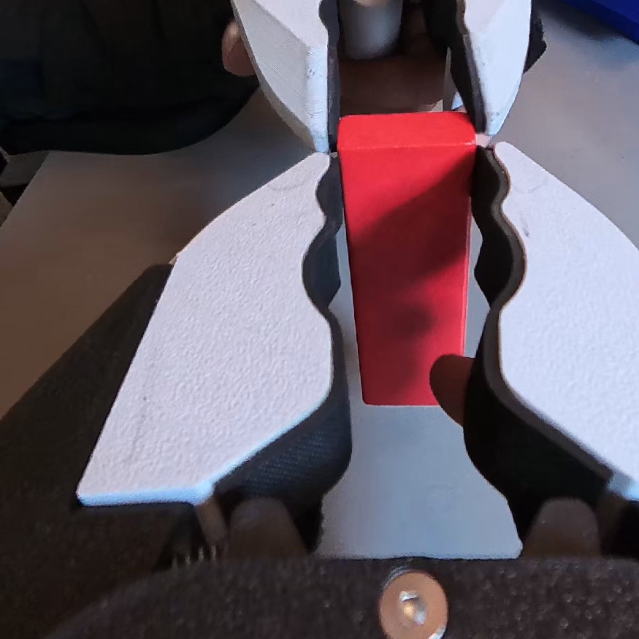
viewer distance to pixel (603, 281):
8 cm
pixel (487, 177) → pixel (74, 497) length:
9 cm
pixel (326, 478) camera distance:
8 cm
